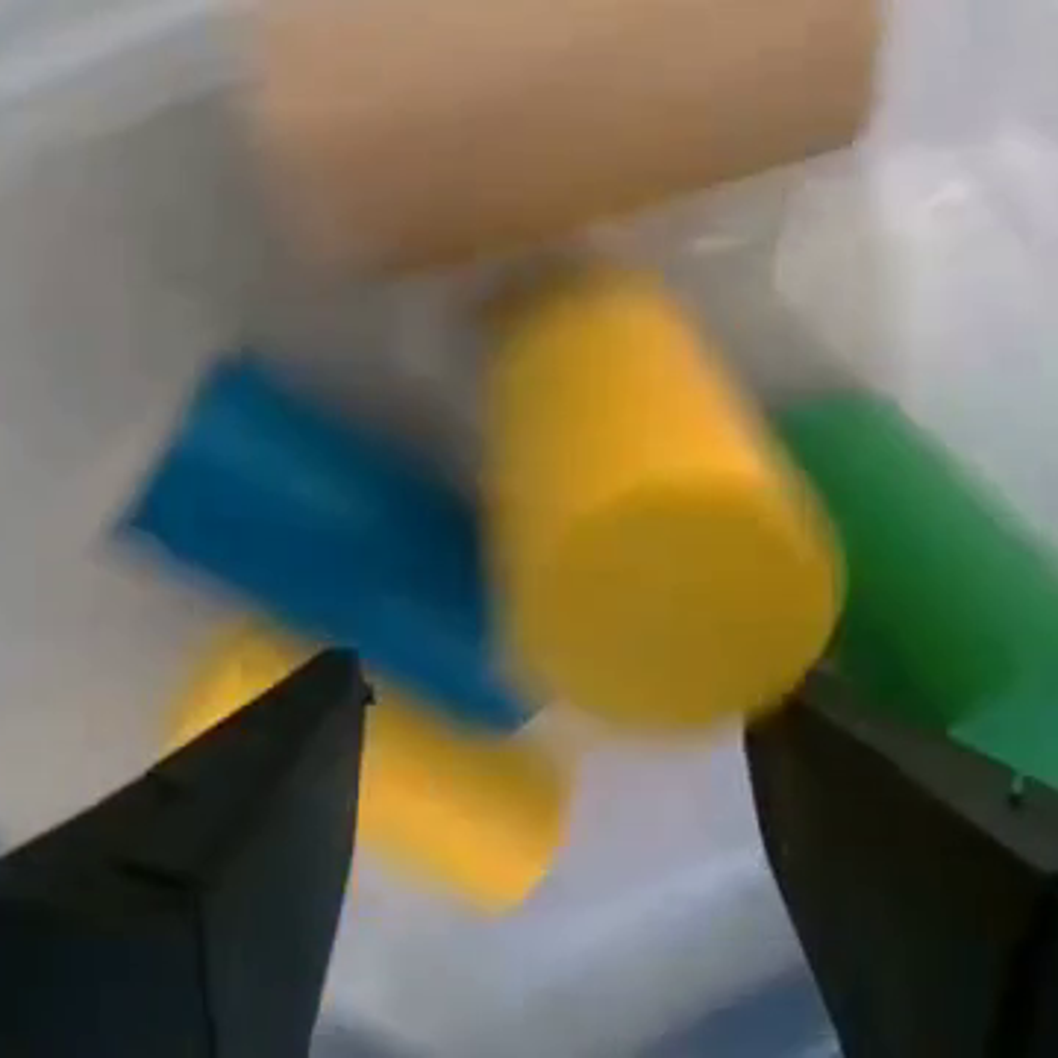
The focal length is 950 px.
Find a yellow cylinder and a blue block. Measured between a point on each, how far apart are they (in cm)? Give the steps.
Yellow cylinder: at (668, 545), depth ≈ 8.3 cm
Blue block: at (318, 545), depth ≈ 12.5 cm
Offset in the image plane ≈ 3.7 cm
Depth offset = 12.5 - 8.3 = 4.2 cm
Distance = √(offset in the image plane² + depth offset²) = √(3.7² + 4.2²) = 5.6 cm
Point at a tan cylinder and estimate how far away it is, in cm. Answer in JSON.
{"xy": [548, 107], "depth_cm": 9.3}
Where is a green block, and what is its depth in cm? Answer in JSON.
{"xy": [974, 601], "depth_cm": 10.5}
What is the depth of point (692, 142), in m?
0.096
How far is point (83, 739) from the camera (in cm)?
18.2
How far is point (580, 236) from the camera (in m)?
0.131
